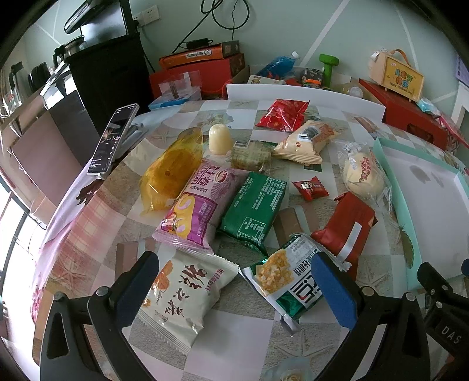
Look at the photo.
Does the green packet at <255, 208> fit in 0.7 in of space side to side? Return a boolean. false
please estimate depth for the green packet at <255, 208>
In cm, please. Roughly 16.1 cm from the viewpoint.
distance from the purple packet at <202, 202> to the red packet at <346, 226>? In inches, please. Somewhere around 5.1 in.
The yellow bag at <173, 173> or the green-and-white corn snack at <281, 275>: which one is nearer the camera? That would be the green-and-white corn snack.
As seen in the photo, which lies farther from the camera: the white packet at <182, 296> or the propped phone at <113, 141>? the propped phone
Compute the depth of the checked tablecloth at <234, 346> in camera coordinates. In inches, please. That's 4.3 in.
